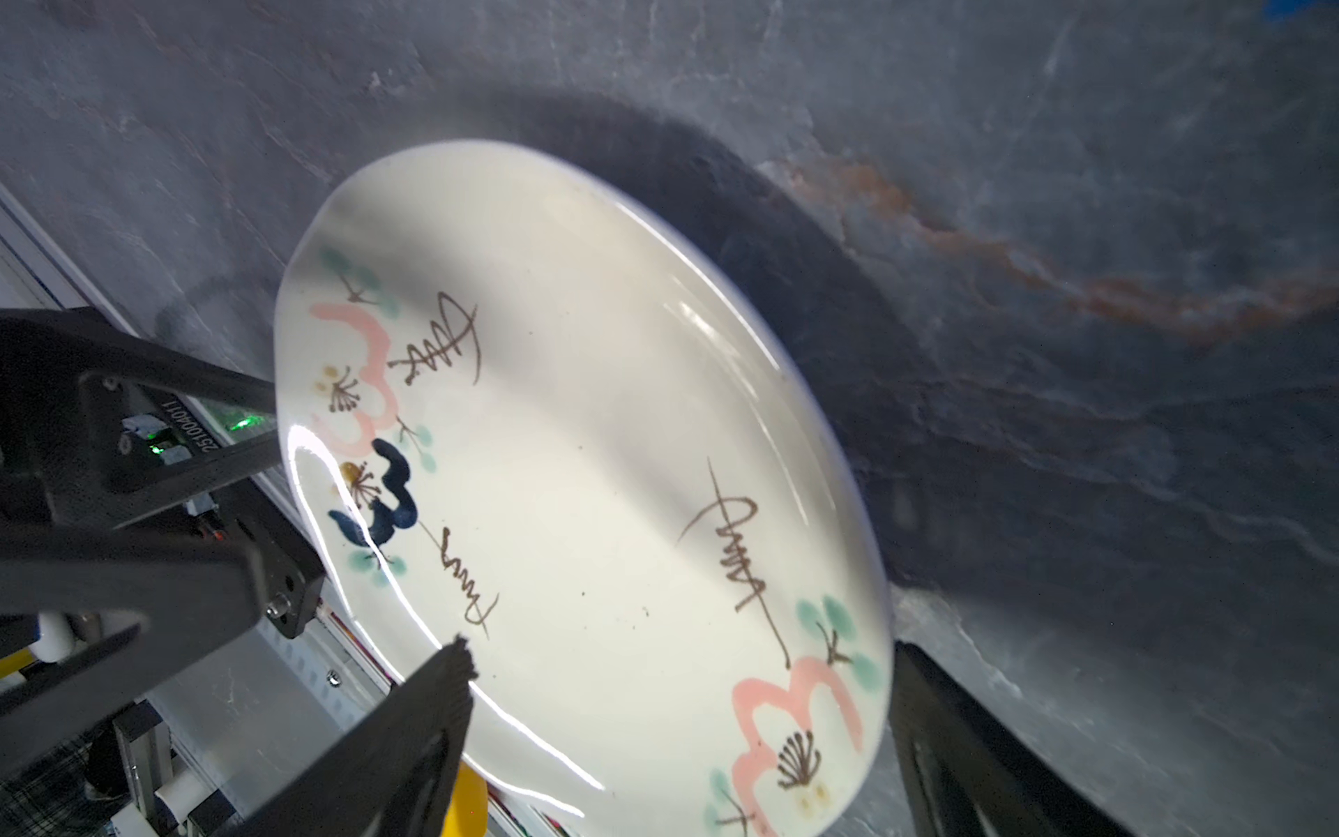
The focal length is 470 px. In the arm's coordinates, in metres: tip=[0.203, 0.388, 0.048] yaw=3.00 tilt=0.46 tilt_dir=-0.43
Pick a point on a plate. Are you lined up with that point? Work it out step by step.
Plate: at (569, 472)
Spot straight below the gripper: (715, 588)
Offset right in the picture ≈ -0.044 m
Offset up in the picture ≈ 0.019 m
Picture right, in the arm's axes = (cos(yaw), sin(yaw)) = (cos(3.00), sin(3.00)) = (-0.990, 0.141)
Picture up, in the arm's axes = (-sin(yaw), cos(yaw)) = (-0.141, -0.990)
Move = offset right · picture right + offset up · picture up = -0.044 · (-0.990, 0.141) + 0.019 · (-0.141, -0.990) = (0.041, -0.025) m
Target = tip + move = (0.203, 0.388) + (0.041, -0.025) = (0.244, 0.363) m
Length of the move = √(0.041² + (-0.025)²) = 0.048 m
Lined up (within 0.02 m)? 0.048 ≥ 0.02, so no
